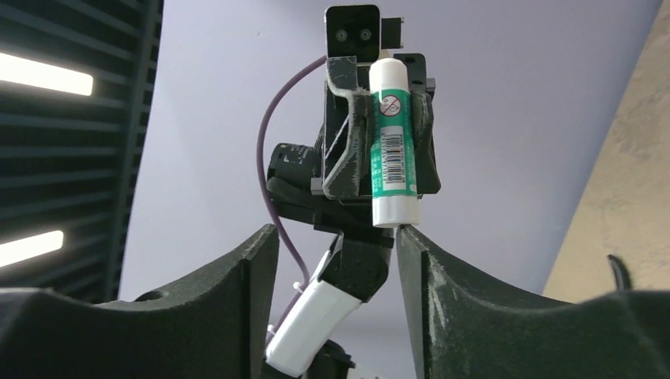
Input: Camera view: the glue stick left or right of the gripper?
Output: right
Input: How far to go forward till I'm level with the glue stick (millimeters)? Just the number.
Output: 27
